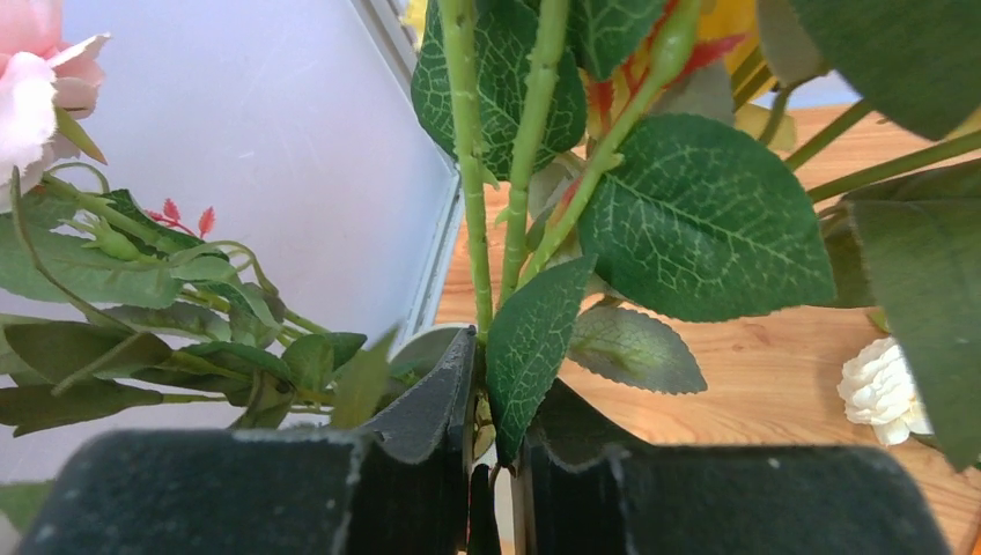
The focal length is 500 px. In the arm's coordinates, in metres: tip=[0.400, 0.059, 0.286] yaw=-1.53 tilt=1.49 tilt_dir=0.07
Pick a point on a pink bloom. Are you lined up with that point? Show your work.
Pink bloom: pixel (52, 75)
Where the gripper would land if lowered straight down: (619, 505)
Error right in the picture ≈ -0.071 m
Error up in the picture ≈ 0.030 m
Picture right, in the arm's axes = (cos(yaw), sin(yaw)) = (cos(-1.53), sin(-1.53)) = (0.041, -0.999)
Picture up, in the arm's axes = (-sin(yaw), cos(yaw)) = (0.999, 0.041)
Move = error right × picture right + error up × picture up = -0.071 × (0.041, -0.999) + 0.030 × (0.999, 0.041) = (0.027, 0.072) m
Goal = tip + move = (0.400, 0.059) + (0.027, 0.072) = (0.427, 0.131) m
Distance to move = √(0.027² + 0.072²) = 0.077 m
Lined up (within 0.02 m)? 0.077 ≥ 0.02, so no
